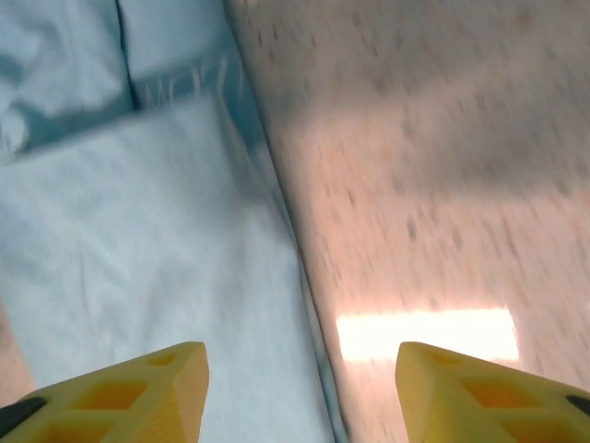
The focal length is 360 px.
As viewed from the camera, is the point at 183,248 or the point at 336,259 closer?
the point at 336,259

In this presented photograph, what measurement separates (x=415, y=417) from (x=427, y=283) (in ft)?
0.215

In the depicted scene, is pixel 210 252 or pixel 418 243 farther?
pixel 210 252

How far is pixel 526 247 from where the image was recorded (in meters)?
0.121

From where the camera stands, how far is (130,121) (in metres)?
0.150

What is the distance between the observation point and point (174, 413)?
0.071m

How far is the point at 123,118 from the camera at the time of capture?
0.149m

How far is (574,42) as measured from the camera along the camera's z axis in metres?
0.100

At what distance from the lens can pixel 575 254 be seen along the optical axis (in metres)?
0.116

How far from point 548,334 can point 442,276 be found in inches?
1.60

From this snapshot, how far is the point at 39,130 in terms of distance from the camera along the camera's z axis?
169 millimetres

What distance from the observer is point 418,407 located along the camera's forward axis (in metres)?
0.078

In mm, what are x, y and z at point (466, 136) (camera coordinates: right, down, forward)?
(56, -29, 117)

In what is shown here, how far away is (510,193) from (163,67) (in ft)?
0.429

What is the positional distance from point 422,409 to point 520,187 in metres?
0.080

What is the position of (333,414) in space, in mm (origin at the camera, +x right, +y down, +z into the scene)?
(18, 92, 174)

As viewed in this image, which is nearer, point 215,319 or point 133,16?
point 133,16

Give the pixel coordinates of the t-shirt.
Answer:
(147, 257)
